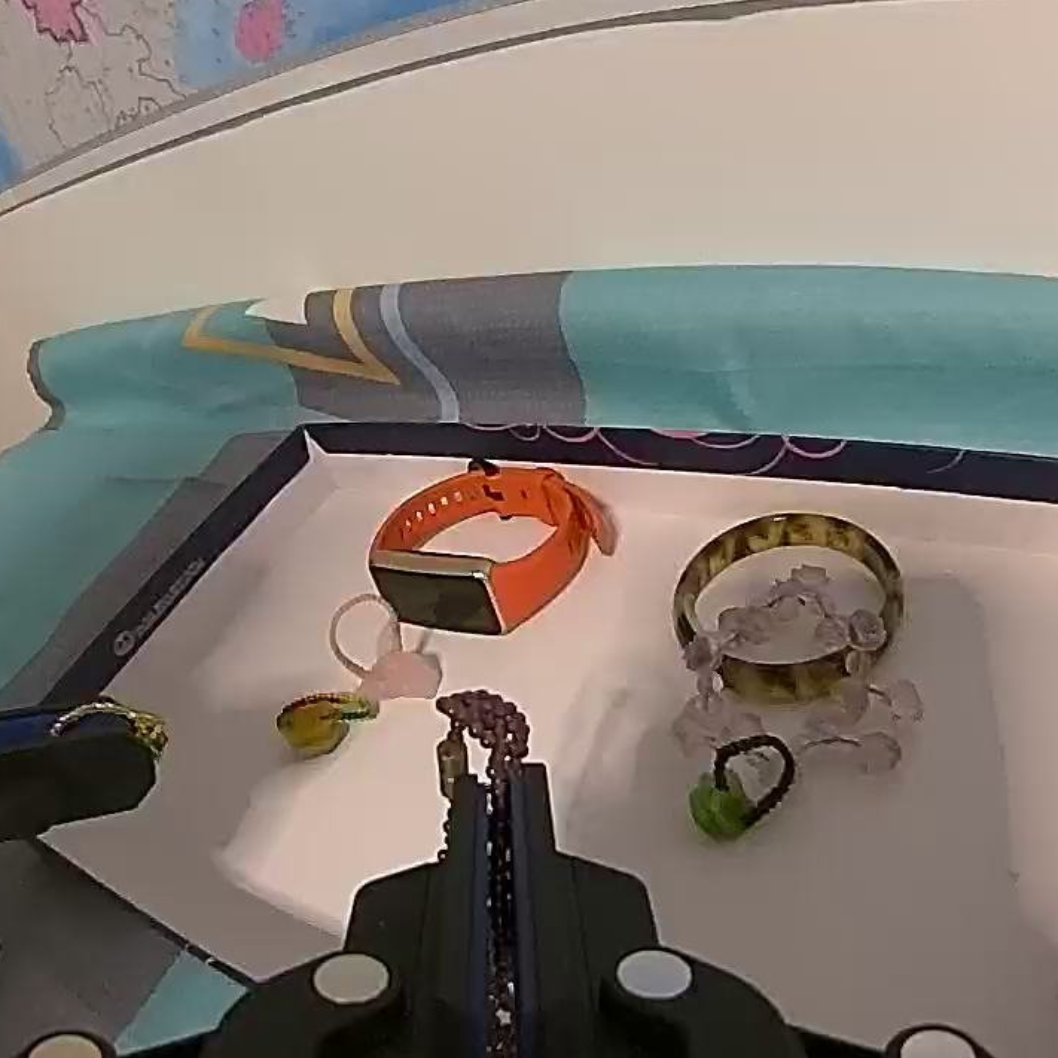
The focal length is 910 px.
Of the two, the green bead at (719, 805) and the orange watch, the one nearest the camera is the green bead.
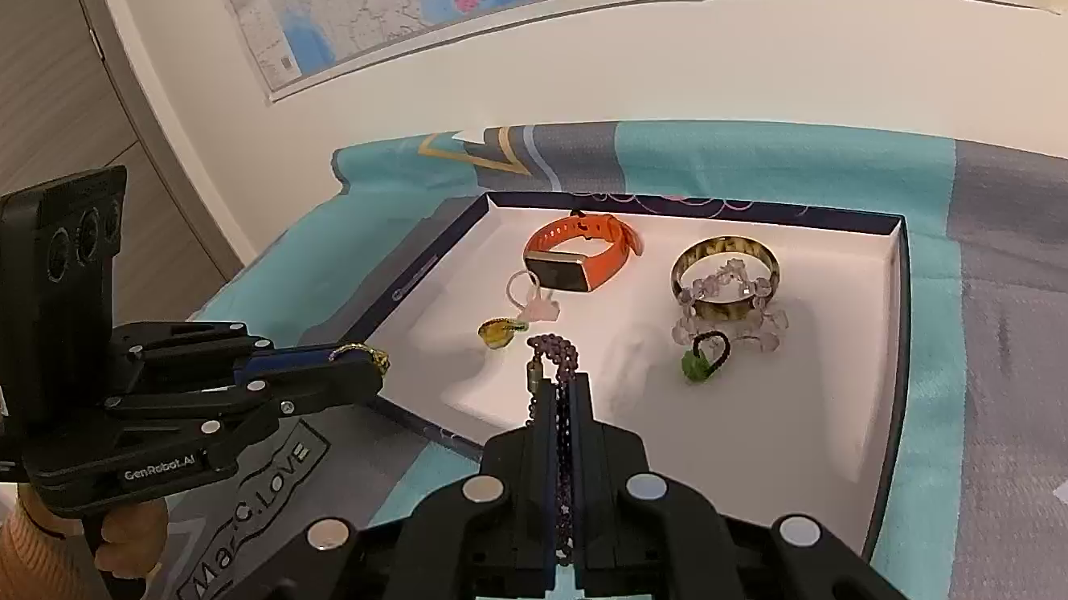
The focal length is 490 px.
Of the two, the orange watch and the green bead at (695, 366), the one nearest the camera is the green bead.
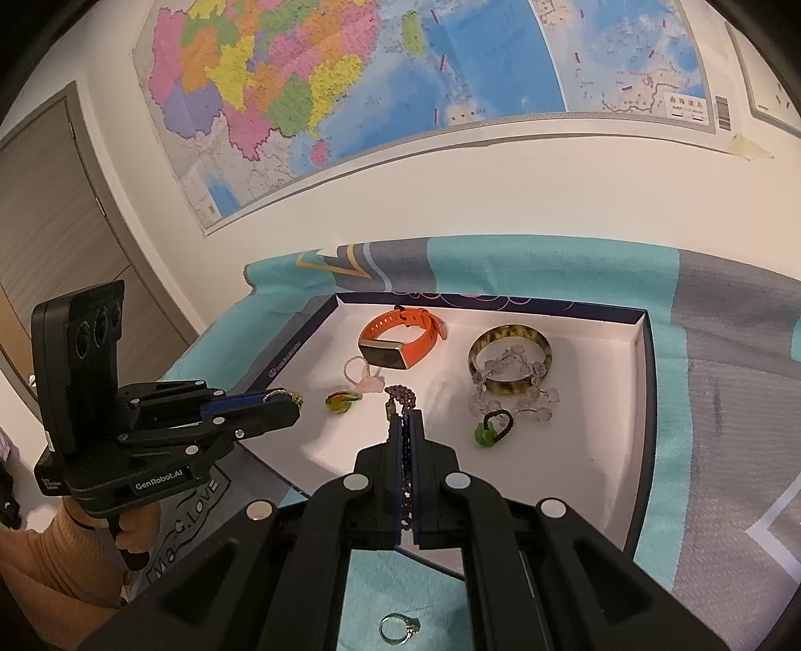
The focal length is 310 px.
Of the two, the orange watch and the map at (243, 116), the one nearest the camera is the orange watch.
